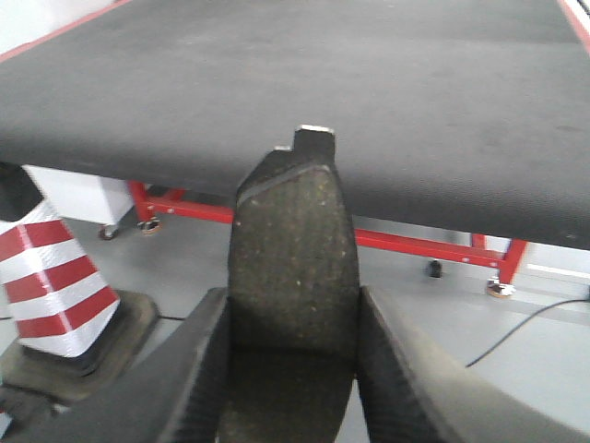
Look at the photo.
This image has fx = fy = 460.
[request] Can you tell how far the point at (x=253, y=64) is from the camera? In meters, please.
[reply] 0.94 m
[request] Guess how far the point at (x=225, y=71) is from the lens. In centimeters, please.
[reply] 92 cm
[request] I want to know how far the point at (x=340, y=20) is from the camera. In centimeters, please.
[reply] 115 cm
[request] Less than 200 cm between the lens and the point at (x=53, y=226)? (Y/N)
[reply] Y
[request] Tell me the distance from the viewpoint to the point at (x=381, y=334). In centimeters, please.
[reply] 10 cm
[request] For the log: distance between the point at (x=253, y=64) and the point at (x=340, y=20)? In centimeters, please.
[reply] 34 cm
